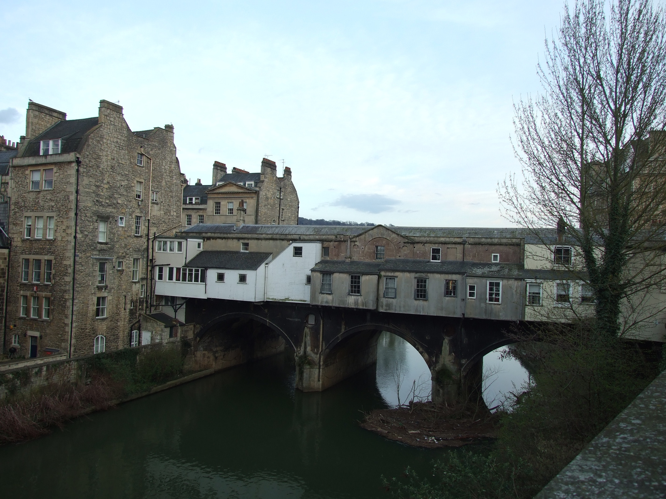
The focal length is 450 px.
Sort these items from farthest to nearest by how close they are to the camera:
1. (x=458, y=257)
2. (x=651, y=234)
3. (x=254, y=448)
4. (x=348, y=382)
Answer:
1. (x=348, y=382)
2. (x=458, y=257)
3. (x=254, y=448)
4. (x=651, y=234)

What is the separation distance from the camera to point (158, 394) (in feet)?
86.2

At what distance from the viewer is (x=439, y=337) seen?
79.5 ft

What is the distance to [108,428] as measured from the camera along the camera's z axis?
2142 cm

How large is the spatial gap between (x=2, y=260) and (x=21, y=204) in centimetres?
336

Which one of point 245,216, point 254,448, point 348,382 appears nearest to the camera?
point 254,448

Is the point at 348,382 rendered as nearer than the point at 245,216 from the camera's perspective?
Yes

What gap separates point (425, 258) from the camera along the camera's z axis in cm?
2530

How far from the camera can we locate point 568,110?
13953mm

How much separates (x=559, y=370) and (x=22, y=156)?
29031mm

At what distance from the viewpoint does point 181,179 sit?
32.5 m

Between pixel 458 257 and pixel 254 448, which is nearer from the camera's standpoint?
pixel 254 448

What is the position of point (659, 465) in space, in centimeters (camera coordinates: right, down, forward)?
(233, 155, 323)

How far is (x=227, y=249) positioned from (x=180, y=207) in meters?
5.48

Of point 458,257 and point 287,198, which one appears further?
point 287,198

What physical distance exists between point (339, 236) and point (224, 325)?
11.0 meters

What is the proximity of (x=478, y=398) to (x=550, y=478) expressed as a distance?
13.7 metres

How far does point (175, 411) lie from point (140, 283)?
9.17m

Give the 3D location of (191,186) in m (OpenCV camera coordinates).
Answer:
(-16.06, -7.10, 51.28)

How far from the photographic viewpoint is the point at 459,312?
22.9 metres

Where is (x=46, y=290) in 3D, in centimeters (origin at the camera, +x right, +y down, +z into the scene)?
(-1594, 230, 2517)

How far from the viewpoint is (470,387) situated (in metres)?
25.3

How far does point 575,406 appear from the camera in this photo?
1087cm
